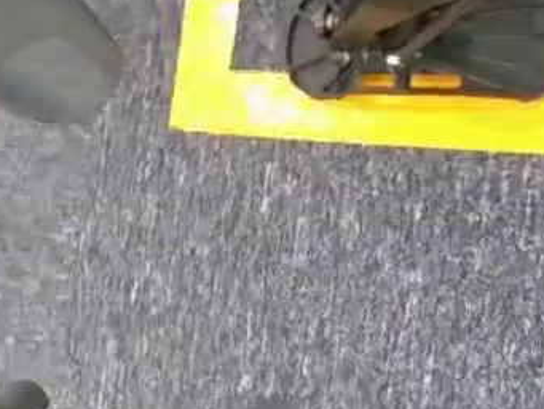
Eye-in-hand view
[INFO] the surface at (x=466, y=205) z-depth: 613 mm
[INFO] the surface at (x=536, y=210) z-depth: 594 mm
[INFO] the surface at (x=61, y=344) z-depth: 765 mm
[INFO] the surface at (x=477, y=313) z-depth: 604 mm
